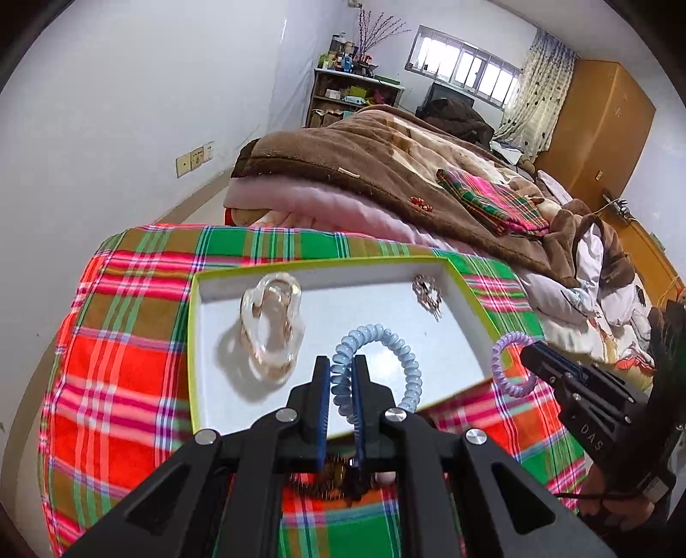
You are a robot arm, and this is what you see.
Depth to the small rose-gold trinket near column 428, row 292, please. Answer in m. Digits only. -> 0.296
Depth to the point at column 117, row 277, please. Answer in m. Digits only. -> 0.213
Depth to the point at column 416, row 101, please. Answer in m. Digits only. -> 1.880
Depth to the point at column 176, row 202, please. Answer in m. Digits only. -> 0.950
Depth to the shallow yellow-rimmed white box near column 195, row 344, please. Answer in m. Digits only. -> 0.179
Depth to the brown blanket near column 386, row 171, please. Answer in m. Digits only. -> 0.520
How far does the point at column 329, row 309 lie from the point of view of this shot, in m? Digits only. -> 0.252
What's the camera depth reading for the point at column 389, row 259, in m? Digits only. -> 0.275
